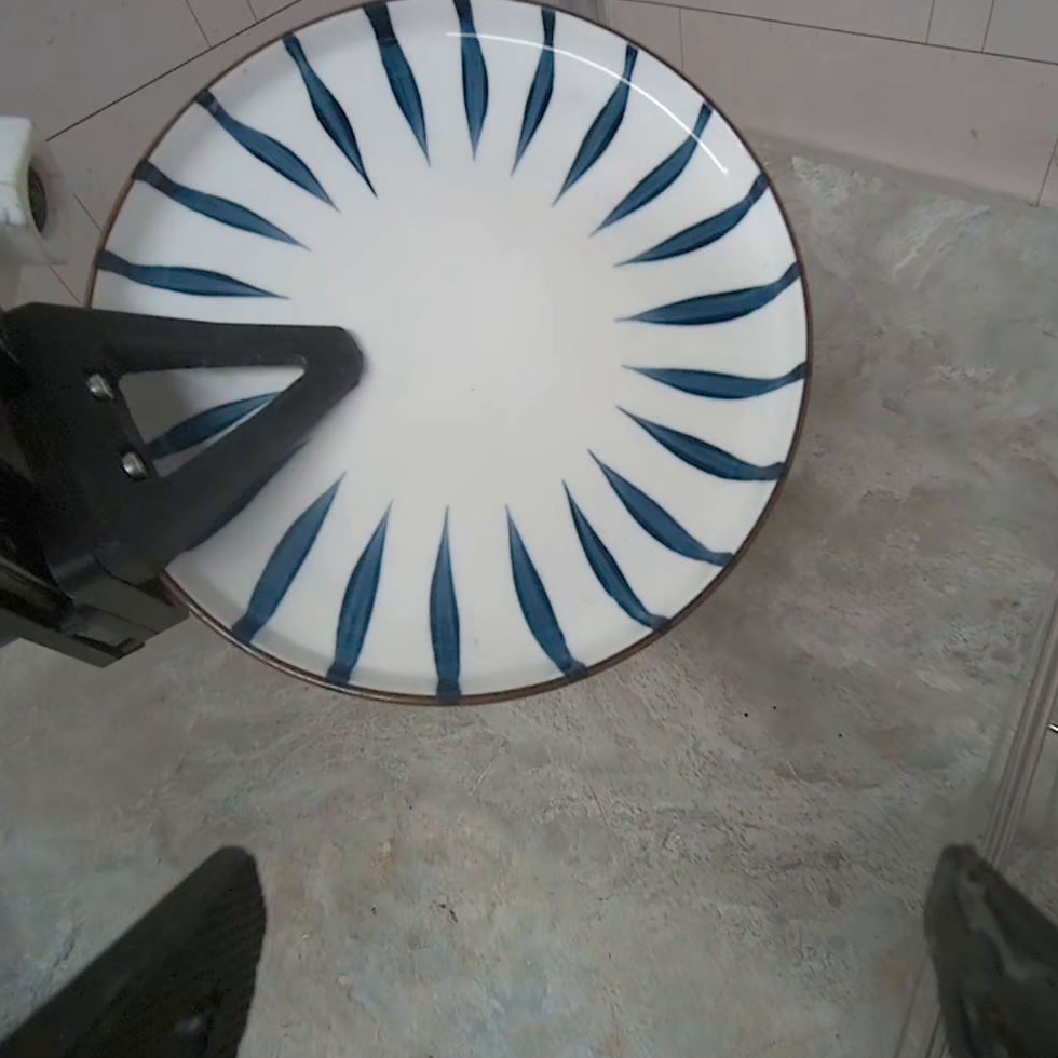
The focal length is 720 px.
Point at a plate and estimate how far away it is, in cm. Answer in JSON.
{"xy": [450, 175], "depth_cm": 22.9}
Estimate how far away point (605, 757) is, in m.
0.318
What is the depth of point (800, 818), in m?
0.291
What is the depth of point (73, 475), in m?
0.165
